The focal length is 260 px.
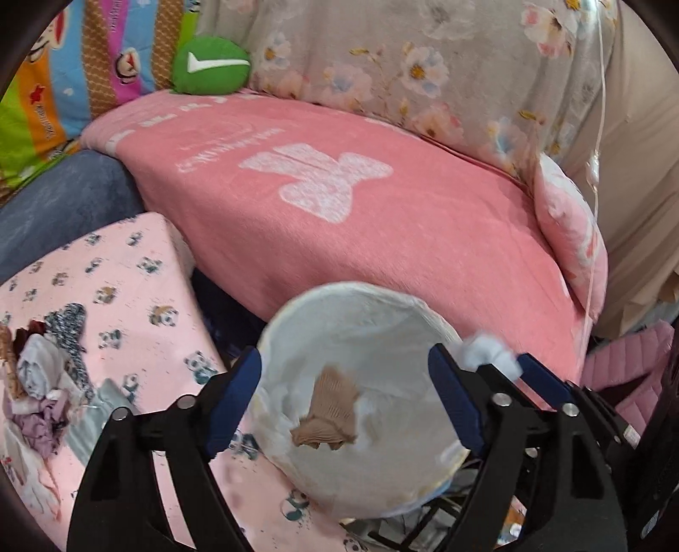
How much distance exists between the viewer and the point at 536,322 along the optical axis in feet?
1.024

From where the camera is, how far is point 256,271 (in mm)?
386

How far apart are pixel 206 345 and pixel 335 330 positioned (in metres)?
0.175

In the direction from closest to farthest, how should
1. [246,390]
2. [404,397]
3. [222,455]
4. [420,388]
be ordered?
1. [246,390]
2. [222,455]
3. [420,388]
4. [404,397]

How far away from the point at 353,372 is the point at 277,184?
0.321 metres

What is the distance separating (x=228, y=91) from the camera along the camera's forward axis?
2.548ft

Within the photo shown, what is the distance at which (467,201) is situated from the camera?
49.0 cm

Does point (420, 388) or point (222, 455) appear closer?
point (222, 455)

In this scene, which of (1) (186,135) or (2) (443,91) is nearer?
(1) (186,135)

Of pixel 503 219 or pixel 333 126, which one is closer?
pixel 503 219

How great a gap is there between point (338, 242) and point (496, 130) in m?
0.702

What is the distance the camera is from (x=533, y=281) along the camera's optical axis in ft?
1.237

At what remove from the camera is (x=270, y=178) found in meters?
0.368

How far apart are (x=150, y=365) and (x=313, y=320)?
0.193 metres

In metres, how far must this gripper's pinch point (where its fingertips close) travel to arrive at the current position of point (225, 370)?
0.157

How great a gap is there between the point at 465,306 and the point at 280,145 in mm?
444

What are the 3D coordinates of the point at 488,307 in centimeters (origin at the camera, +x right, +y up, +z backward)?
(18.9, -3.8, -30.7)

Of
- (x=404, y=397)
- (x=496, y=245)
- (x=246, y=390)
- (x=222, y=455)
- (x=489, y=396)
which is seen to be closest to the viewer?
(x=489, y=396)

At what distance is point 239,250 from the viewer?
1.242 ft

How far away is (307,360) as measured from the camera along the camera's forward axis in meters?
0.372

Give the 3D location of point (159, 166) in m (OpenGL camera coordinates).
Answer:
(-0.347, 0.208, -0.364)

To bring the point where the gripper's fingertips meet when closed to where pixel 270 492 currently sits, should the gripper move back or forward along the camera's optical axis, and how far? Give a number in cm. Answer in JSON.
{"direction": "forward", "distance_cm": 2.1}

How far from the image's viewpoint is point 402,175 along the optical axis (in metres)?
0.495

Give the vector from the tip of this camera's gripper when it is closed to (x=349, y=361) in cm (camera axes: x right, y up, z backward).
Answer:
(0.7, -9.7, -27.2)

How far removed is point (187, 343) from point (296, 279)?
0.175 meters

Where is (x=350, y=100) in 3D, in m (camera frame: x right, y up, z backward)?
(0.017, 0.621, -0.764)

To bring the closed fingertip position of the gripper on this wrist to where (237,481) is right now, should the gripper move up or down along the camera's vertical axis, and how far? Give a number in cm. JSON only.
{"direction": "down", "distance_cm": 13.0}
